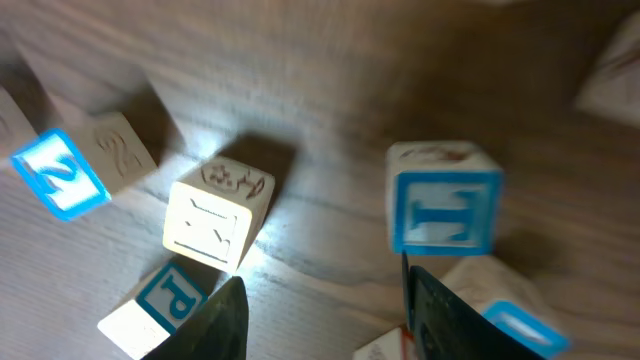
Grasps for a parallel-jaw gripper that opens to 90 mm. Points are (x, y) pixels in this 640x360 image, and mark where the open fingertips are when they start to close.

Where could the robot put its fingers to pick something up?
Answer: [[171, 180], [288, 223]]

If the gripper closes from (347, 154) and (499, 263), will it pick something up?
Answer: No

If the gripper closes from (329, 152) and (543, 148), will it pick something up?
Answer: Yes

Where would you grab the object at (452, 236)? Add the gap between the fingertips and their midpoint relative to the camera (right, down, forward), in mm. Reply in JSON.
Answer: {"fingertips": [[357, 185], [504, 187]], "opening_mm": 54, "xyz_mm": [43, 3, 123]}

